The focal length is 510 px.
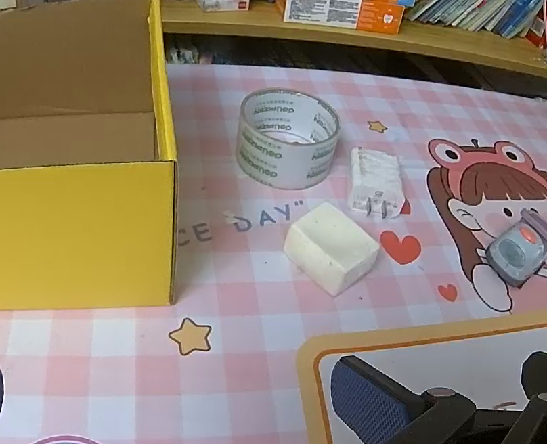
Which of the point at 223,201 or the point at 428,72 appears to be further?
the point at 428,72

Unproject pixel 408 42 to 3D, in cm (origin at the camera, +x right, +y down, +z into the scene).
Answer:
(16.9, -21.2, 56.9)

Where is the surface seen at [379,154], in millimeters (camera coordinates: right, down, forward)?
(89, -55, 411)

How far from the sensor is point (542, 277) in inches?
15.19

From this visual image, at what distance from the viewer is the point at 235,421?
0.263m

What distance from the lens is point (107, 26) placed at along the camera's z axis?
369 millimetres

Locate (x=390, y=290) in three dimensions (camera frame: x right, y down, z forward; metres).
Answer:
(0.084, 0.047, 0.347)

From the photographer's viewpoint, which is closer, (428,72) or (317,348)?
(317,348)

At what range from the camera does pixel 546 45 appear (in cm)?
65.7

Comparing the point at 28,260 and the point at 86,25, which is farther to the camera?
the point at 86,25

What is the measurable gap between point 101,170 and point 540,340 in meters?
0.328

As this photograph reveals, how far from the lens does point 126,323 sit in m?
0.293

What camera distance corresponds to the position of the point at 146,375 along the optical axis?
272 millimetres

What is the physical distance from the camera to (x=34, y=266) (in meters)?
0.254

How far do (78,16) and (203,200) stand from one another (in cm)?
17.9

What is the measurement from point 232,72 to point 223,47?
12.1cm

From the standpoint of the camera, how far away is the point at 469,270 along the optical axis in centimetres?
37.6

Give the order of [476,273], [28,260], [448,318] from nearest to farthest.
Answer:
[28,260], [448,318], [476,273]

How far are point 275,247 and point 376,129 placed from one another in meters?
0.197

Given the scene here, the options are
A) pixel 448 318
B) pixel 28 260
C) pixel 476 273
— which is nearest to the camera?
pixel 28 260

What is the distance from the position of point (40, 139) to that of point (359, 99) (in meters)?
0.322

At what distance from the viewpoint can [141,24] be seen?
37.5 centimetres

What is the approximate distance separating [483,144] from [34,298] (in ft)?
1.497
